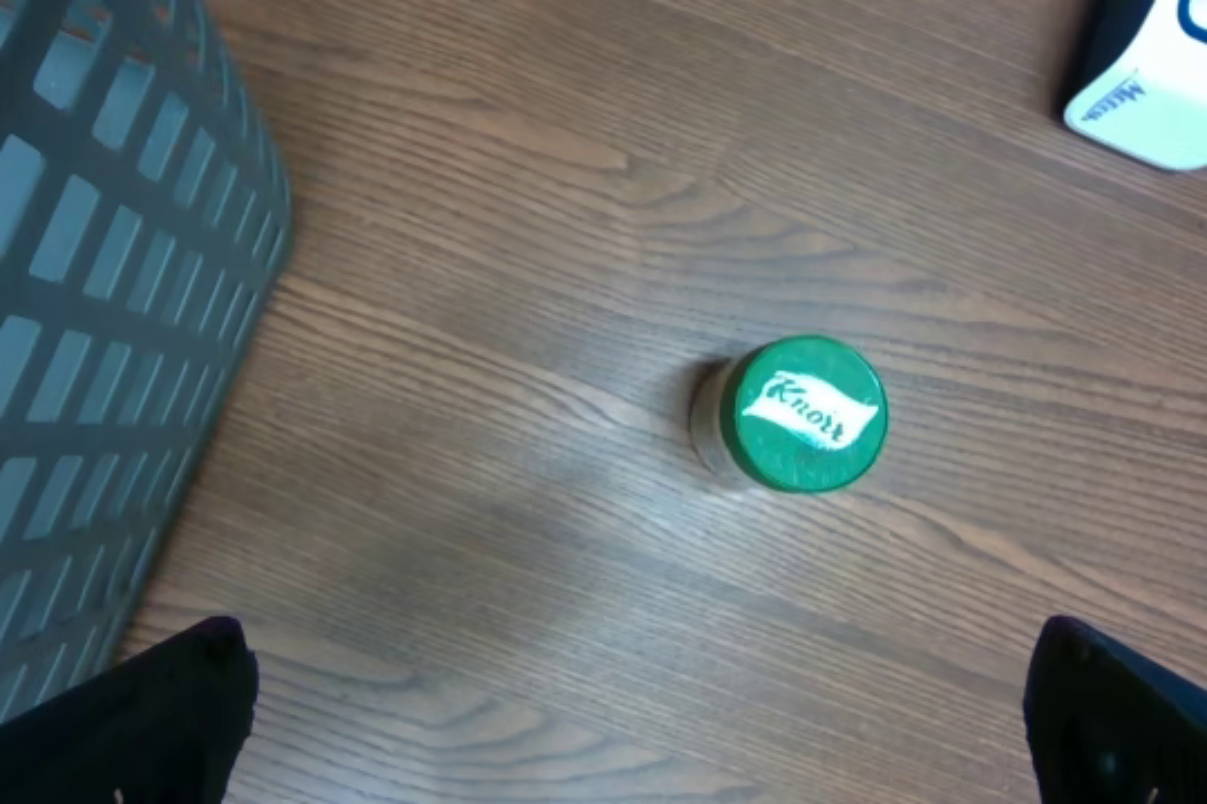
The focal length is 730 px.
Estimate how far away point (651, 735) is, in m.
0.364
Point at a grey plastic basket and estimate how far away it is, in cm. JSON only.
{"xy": [90, 190], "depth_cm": 17.9}
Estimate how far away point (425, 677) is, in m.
0.356
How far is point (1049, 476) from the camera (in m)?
0.394
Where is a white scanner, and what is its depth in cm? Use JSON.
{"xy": [1196, 68], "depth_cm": 35.2}
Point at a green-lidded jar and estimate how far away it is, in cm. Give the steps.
Position in the image: (790, 405)
Edges: (790, 338), (790, 492)
Size in pixels = 492 - 338 = 154 px
True size: about 6.3 cm
Depth = focal length * true size / size in pixels = 730 * 6.3 / 154 = 29.9 cm
